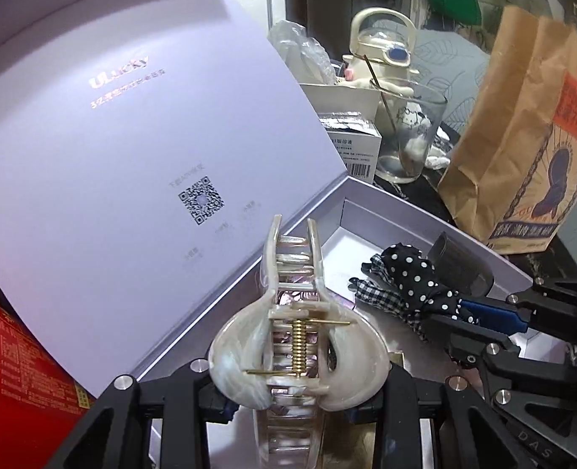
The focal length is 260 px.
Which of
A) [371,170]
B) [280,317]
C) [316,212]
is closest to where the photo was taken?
[280,317]

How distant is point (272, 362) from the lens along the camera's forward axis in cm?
7.2

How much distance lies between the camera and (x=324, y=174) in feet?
0.587

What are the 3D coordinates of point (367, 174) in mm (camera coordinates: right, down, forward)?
(80, -62, 251)

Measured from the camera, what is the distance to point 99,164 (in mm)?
94

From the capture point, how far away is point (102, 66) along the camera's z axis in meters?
0.089

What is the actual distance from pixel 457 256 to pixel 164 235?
16.2 cm

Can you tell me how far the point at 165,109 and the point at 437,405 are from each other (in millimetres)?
172

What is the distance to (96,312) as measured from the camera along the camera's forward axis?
0.090 metres

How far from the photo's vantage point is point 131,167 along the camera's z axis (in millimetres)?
103

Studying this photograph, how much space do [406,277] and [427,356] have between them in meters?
0.073

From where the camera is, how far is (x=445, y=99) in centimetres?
20.9

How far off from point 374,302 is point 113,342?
0.161 metres

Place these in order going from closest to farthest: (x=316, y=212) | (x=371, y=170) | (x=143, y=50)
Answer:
(x=143, y=50) < (x=316, y=212) < (x=371, y=170)

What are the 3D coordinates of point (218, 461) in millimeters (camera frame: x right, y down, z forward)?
(-43, 138, 109)

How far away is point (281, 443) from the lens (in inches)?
3.17

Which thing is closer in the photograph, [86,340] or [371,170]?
[86,340]

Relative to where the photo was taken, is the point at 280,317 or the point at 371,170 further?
the point at 371,170

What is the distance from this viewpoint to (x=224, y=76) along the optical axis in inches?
5.23

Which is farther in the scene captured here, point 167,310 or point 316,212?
point 316,212

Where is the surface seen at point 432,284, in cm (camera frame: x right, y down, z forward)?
(7.9, 2.6, 12.4)
